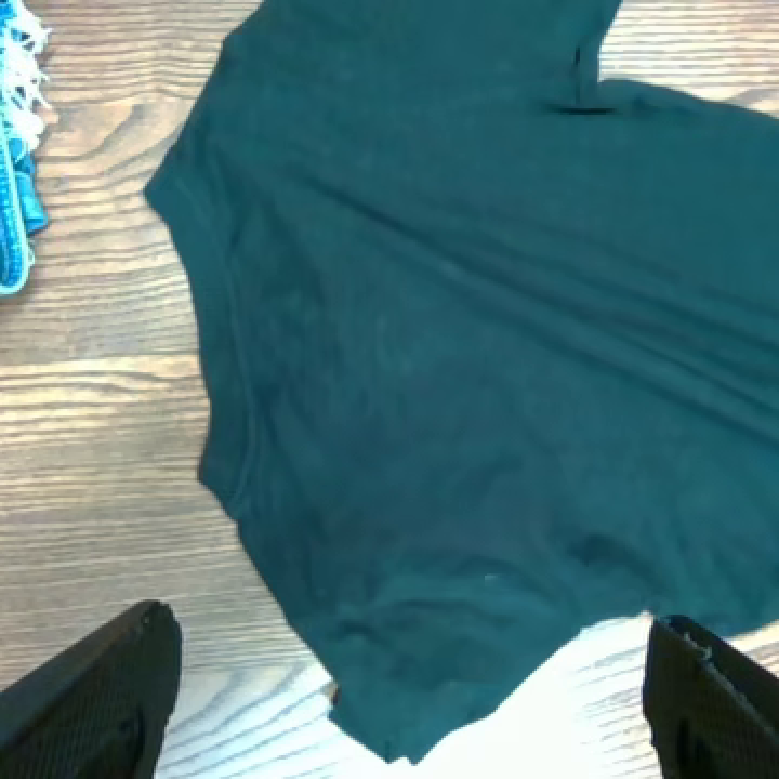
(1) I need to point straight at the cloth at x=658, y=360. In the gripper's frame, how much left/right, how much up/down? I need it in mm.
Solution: right: 129 millimeters, down: 79 millimeters
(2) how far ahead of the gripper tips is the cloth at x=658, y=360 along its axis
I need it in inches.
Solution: 10.9 inches
